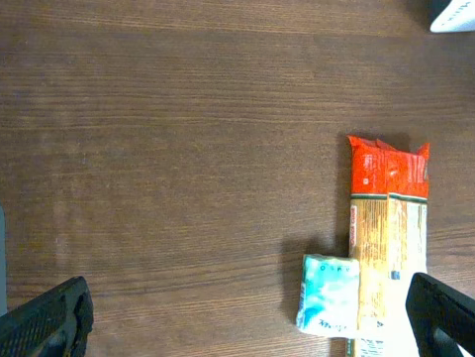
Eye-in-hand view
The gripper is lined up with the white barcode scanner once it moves 24.6 centimetres right and 8.1 centimetres up.
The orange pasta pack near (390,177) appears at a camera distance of 33.2 centimetres.
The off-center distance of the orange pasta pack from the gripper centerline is 14.4 centimetres right.
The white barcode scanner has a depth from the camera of 37.1 centimetres.
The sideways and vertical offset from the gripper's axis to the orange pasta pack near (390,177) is 14.4 centimetres right and 7.2 centimetres down.
